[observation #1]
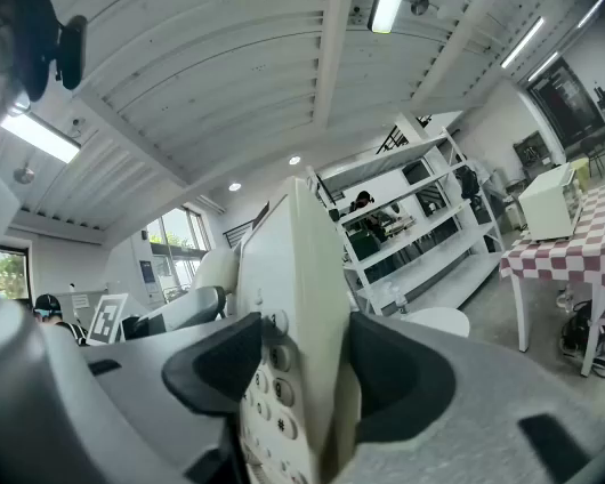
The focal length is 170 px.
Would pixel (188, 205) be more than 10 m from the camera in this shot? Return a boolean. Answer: false
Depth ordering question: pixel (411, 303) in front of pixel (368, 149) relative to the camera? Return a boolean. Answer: true
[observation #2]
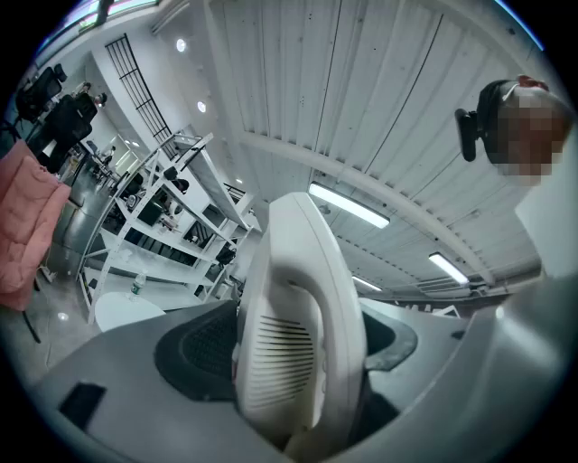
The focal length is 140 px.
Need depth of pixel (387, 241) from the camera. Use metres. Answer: roughly 2.45 m
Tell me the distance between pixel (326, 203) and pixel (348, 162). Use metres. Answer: roughly 1.01 m
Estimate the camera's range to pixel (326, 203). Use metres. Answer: roughly 2.51 m
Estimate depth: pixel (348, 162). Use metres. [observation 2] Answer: roughly 1.58 m
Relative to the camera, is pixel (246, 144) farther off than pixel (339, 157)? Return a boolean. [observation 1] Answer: false
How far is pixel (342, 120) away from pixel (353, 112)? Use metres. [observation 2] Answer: roughly 0.14 m
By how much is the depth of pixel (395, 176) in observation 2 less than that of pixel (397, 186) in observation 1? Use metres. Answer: 3.07 m
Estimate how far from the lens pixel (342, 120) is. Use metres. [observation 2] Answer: roughly 1.16 m
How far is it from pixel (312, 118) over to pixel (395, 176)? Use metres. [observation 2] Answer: roughly 1.22 m
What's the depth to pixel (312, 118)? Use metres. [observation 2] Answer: roughly 1.31 m
